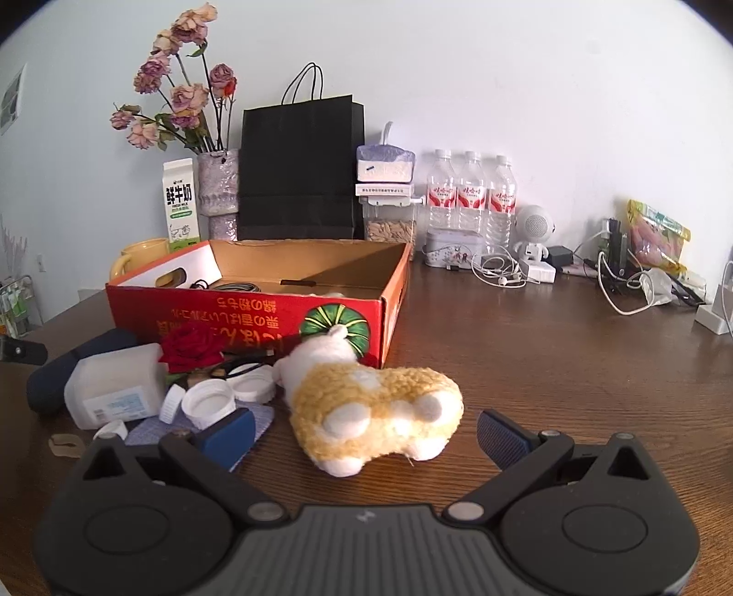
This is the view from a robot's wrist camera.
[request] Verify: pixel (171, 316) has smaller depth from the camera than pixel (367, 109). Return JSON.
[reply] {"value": true}
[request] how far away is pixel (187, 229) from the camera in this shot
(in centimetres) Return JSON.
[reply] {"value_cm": 65.8}
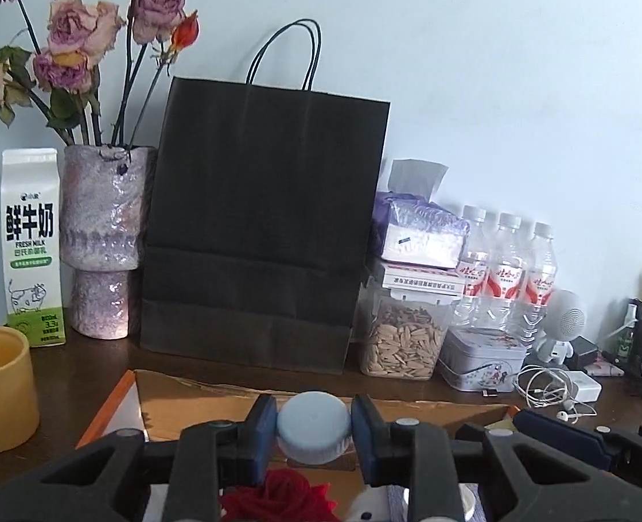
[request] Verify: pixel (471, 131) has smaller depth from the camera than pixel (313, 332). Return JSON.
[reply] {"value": false}
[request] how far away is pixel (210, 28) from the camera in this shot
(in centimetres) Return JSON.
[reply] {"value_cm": 51.6}
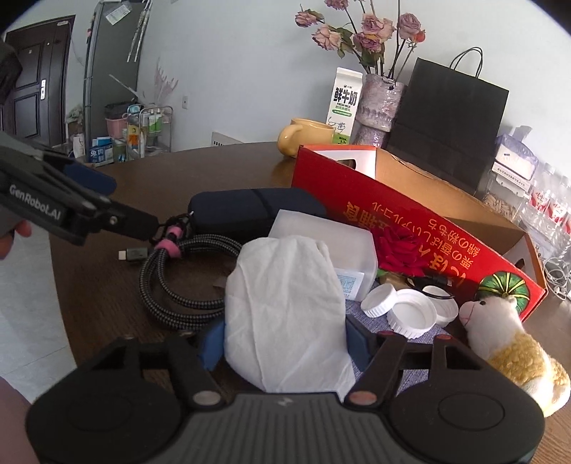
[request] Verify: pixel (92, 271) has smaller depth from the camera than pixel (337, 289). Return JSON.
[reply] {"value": false}
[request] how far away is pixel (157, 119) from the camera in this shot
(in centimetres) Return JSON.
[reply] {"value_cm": 136.7}
